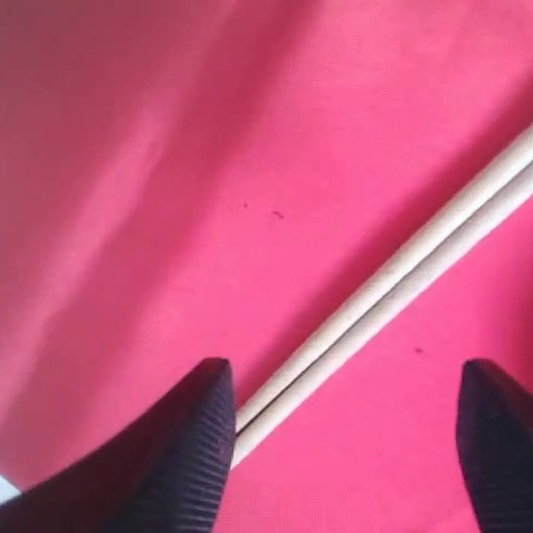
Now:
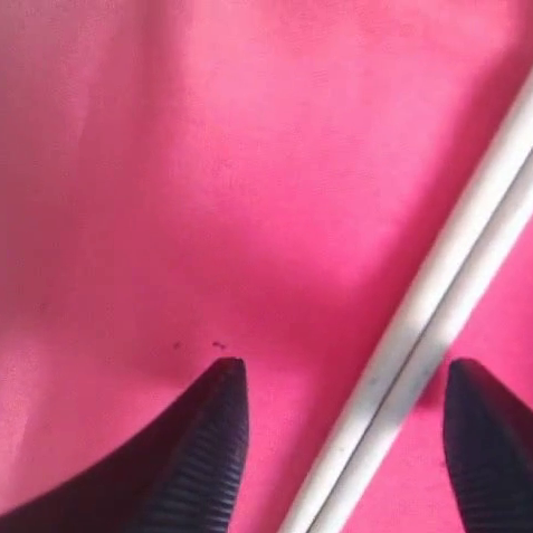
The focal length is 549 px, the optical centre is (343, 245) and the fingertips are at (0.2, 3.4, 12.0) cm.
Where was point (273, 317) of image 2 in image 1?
[329, 204]
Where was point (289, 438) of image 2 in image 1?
[312, 295]
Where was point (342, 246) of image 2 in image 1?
[397, 164]
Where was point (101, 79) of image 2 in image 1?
out of view
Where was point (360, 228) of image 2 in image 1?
[415, 155]
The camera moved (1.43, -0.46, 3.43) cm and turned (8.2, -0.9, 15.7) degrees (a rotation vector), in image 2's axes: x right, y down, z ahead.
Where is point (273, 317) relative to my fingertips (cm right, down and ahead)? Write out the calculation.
Match in image 1: (329, 204)
Lens distortion: small
Without the rotation = (329, 204) rotated by (-8.2, 0.9, -15.7) degrees = (338, 286)
Disparity in x = 338 − 273 = 65 px
Pixels from centre = 338 − 343 = -5 px
Depth = (focal length × move right − pixels from centre × move ahead) / disparity = (549 × 1.43 − (-5) × 3.43) / 65 = (785.07 − (-17.15)) / 65 = 802.22 / 65 = 12.3 cm
Right of the camera = (x − centre x) × depth / focal length = (273 − 343) × 12.3 / 549 = -1.6 cm
Down from the camera = (y − centre y) × depth / focal length = (317 − 245) × 12.3 / 549 = 1.6 cm
From the fingertips = (right, down, depth) − fingertips = (-1.6, 1.6, 12.3) − (0.2, 3.4, 12.0) = (-1.8, -1.8, 0.3) cm
Would closing now pinch that exact spot? maybe
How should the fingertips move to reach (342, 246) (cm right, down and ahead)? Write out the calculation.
Match in image 1: (397, 164)
Lens distortion: small
Without the rotation = (397, 164) rotated by (-8.2, 0.9, -15.7) degrees = (392, 230)
Disparity in x = 392 − 342 = 50 px
Pixels from centre = 392 − 343 = 49 px
Depth = (focal length × move right − pixels from centre × move ahead) / disparity = (549 × 1.43 − 49 × 3.43) / 50 = (785.07 − 168.07) / 50 = 617 / 50 = 12.3 cm
Right of the camera = (x − centre x) × depth / focal length = (342 − 343) × 12.3 / 549 = 0.0 cm
Down from the camera = (y − centre y) × depth / focal length = (246 − 245) × 12.3 / 549 = 0.0 cm
From the fingertips = (right, down, depth) − fingertips = (0.0, 0.0, 12.3) − (0.2, 3.4, 12.0) = (-0.2, -3.4, 0.3) cm
Would closing now pinch that exact spot? no
